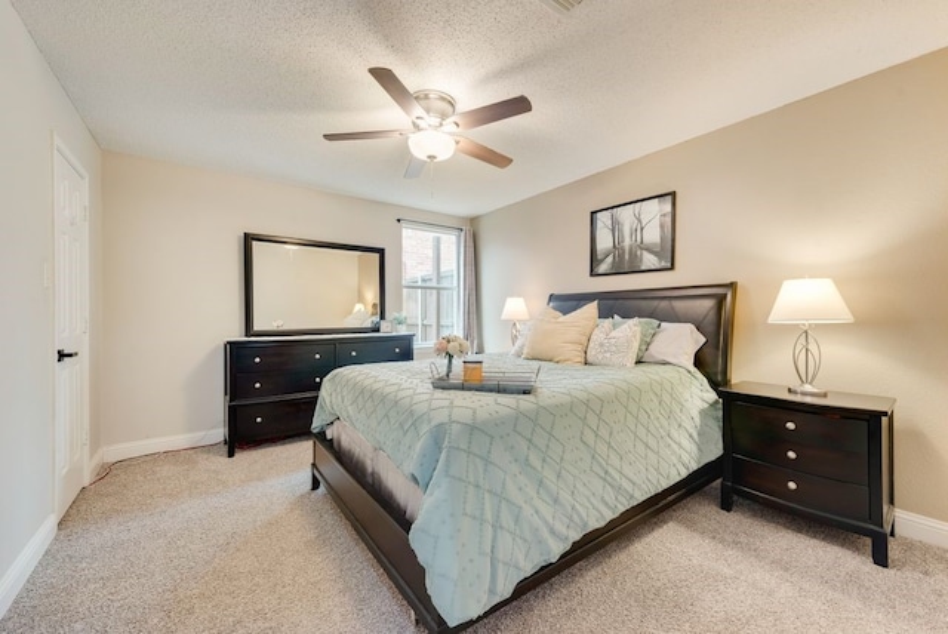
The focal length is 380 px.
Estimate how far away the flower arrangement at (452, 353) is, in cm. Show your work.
Endpoints: (449, 334), (449, 377)
True size ≈ 22.1 cm
Size in the image = 377 - 334 = 43 px
Distance from the camera = focal length × true size / size in the image = 380 × 22.1 / 43 = 195.3 cm
